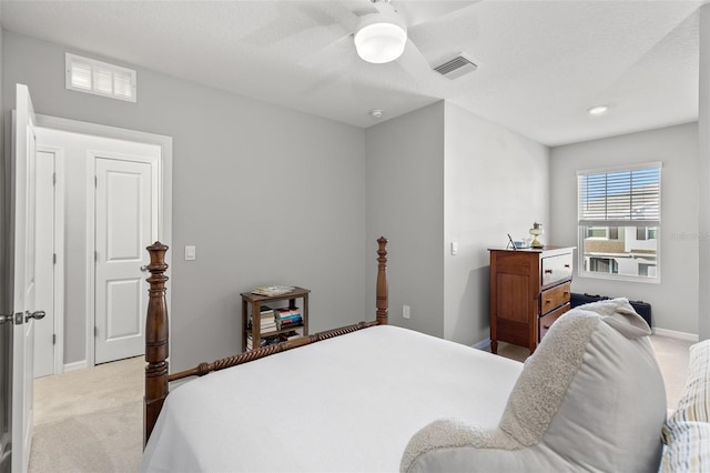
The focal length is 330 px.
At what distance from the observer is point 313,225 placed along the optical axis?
3.55 metres

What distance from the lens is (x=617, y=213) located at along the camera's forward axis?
4348 millimetres

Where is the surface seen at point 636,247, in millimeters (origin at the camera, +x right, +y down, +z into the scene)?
(3569, 134, 4207)

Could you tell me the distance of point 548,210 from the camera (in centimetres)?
487

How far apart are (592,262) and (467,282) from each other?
7.84 ft

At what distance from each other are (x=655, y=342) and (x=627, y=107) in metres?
2.61

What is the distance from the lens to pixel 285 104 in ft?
10.7

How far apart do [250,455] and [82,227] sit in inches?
133

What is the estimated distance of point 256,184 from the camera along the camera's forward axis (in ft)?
10.3

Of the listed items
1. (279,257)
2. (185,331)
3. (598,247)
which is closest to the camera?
(185,331)

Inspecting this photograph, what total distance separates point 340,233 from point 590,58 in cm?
264

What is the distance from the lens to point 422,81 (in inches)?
108

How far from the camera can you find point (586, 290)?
4617mm

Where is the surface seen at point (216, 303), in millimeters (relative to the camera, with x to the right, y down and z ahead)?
(-1212, 589, 2910)

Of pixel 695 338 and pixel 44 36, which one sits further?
pixel 695 338

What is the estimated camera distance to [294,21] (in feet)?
6.44

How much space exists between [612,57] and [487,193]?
159 centimetres

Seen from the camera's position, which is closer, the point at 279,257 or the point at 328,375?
the point at 328,375

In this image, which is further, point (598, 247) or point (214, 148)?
point (598, 247)

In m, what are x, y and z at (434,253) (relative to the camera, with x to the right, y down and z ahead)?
(0.78, 0.17, 3.25)

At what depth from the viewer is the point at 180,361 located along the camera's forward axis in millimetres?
2732

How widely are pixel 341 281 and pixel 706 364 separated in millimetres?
3119

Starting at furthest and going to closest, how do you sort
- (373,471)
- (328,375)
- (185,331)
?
1. (185,331)
2. (328,375)
3. (373,471)
